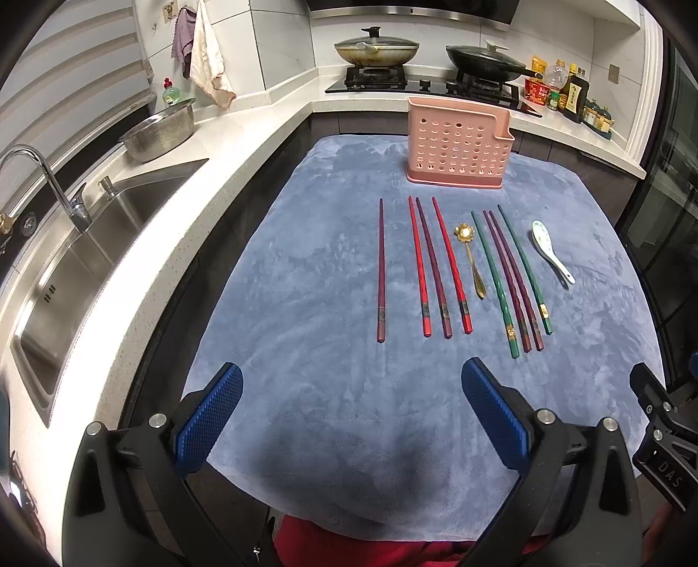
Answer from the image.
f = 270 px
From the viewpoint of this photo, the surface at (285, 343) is 11 in away.
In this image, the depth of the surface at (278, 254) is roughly 14 in.
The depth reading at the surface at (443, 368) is 10 in.
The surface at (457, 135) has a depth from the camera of 14 in.
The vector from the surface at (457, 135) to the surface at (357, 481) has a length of 18 in.
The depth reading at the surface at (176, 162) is 20 in.
